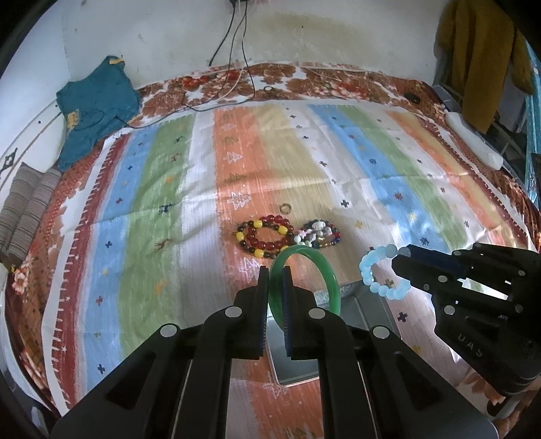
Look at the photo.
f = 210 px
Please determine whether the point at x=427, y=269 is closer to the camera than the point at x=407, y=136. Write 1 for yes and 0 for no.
1
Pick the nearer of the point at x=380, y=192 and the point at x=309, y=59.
the point at x=380, y=192
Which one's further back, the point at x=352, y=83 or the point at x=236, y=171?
the point at x=352, y=83
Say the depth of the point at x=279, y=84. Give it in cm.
70 centimeters
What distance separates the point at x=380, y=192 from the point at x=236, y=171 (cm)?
30 centimeters
